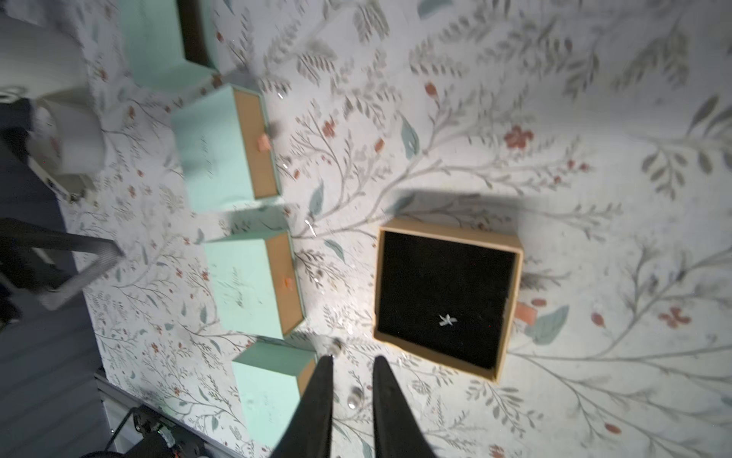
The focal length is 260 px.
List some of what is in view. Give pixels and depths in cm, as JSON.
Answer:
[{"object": "tray", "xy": [447, 229], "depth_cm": 18.3}, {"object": "earrings", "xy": [354, 396], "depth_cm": 26.0}]

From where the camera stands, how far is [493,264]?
0.17 meters

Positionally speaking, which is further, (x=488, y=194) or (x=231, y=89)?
(x=231, y=89)

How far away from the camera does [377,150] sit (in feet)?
0.66

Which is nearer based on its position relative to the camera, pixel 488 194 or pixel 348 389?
pixel 488 194

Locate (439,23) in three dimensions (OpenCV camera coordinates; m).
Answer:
(0.056, -0.123, 0.168)

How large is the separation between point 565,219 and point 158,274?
19.21 inches

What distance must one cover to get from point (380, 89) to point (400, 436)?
7.60 inches

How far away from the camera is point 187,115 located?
9.42 inches

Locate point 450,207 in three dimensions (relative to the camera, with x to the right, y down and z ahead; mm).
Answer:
(70, -12, 187)

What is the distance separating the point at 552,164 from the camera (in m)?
0.16

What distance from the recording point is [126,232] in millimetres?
406

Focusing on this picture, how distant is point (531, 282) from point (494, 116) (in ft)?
0.35

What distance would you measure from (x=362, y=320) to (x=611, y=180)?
198 millimetres

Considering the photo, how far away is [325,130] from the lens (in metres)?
0.22

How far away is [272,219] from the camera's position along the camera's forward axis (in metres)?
0.26

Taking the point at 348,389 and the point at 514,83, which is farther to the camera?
the point at 348,389

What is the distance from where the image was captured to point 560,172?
6.08 inches
